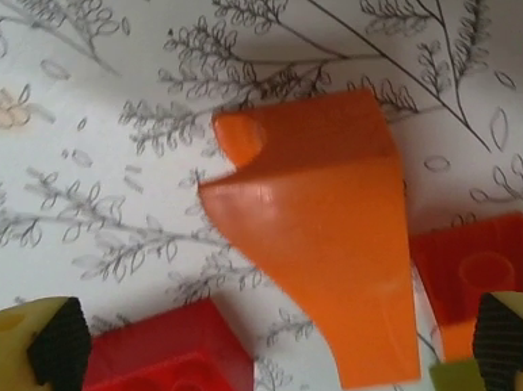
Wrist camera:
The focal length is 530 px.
horizontal and vertical end effector correction for the orange lego at [309, 206]	right: 0.5 centimeters, up: 1.4 centimeters
tool tip to the orange lego at [309, 206] along axis	1.4 centimeters
